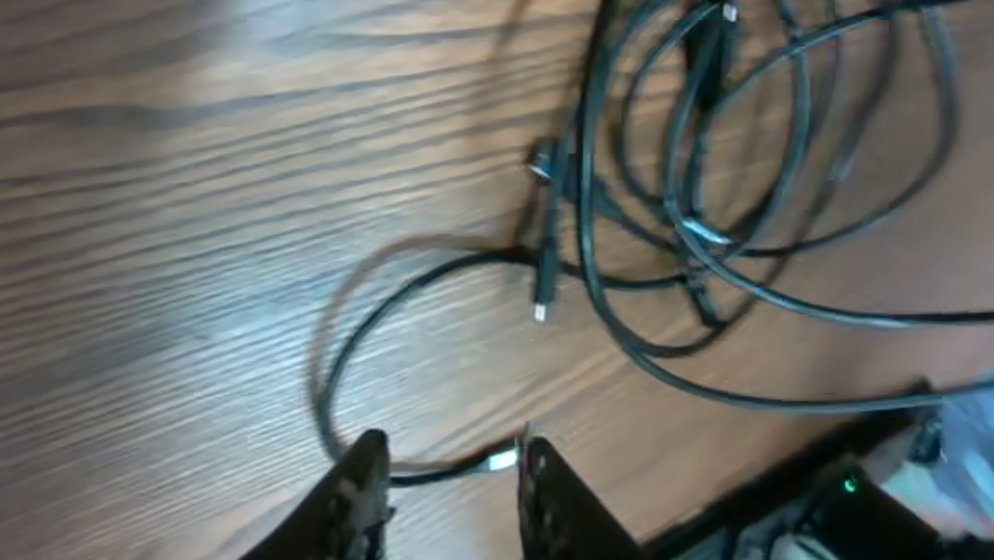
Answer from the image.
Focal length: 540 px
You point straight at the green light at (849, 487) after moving 29.2 centimeters to the right and 25.4 centimeters down.
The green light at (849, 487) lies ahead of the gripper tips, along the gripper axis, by 22.1 centimeters.
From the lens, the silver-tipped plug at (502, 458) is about 27.2 centimeters away.
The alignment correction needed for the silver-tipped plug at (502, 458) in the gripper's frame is 2.0 centimeters to the right and 13.3 centimeters down.
